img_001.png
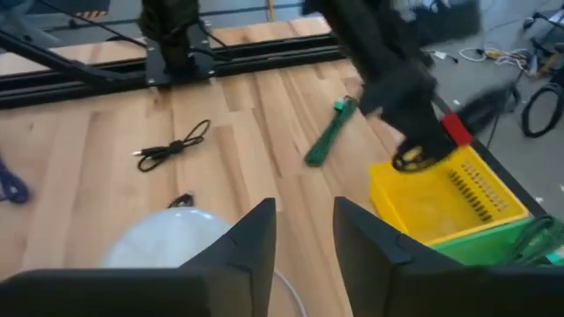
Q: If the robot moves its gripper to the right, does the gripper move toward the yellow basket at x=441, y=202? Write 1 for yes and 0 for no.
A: 1
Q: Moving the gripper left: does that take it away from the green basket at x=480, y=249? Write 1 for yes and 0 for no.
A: 1
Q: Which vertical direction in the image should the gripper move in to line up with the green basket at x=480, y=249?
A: Down
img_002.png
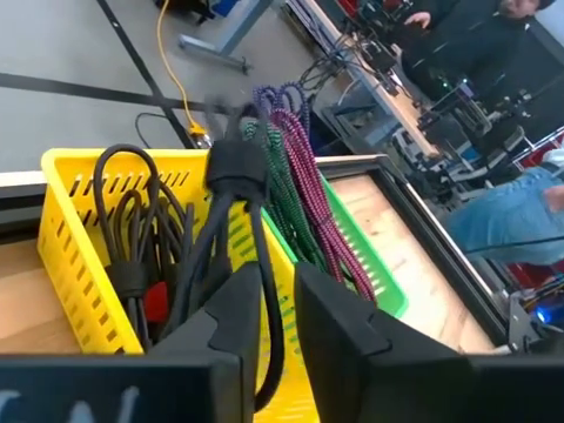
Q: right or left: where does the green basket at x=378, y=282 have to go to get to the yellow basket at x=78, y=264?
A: Left
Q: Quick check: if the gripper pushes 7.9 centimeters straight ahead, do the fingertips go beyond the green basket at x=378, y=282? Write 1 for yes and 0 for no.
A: 0
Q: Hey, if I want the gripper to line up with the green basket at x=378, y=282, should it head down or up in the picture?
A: Down
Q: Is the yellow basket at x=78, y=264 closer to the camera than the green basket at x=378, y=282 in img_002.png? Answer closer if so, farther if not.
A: Closer
